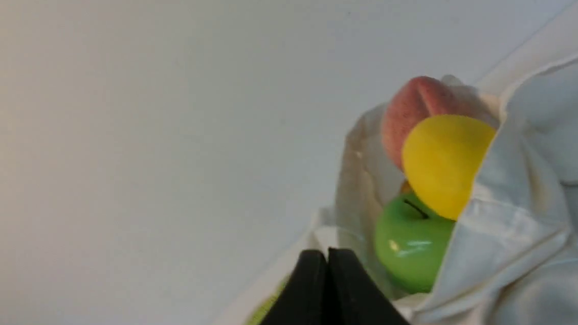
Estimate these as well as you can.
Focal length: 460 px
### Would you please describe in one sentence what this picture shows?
A dark pointed gripper tip is in front of a whitish bag holding rounded, fruit-like items in red, yellow and green, with a plain pale surface behind.

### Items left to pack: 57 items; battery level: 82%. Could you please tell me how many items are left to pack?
57 items

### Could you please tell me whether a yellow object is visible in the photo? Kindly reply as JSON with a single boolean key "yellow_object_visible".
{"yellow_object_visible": true}

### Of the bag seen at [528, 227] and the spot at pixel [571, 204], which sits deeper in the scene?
spot at pixel [571, 204]

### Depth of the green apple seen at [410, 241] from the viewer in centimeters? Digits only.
31.5

